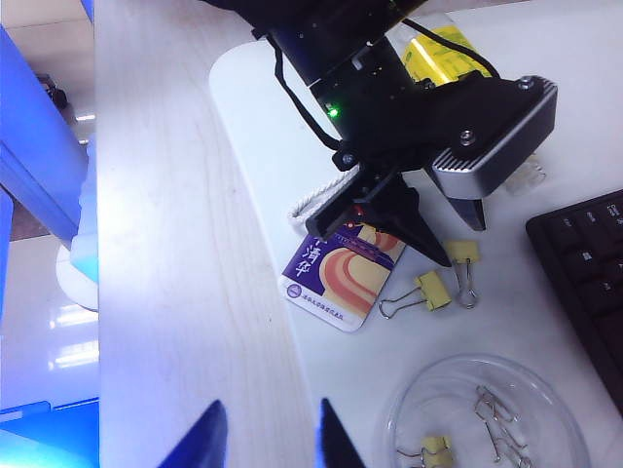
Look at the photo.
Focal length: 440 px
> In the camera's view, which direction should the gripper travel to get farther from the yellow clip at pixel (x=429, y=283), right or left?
left
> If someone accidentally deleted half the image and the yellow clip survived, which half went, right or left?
left
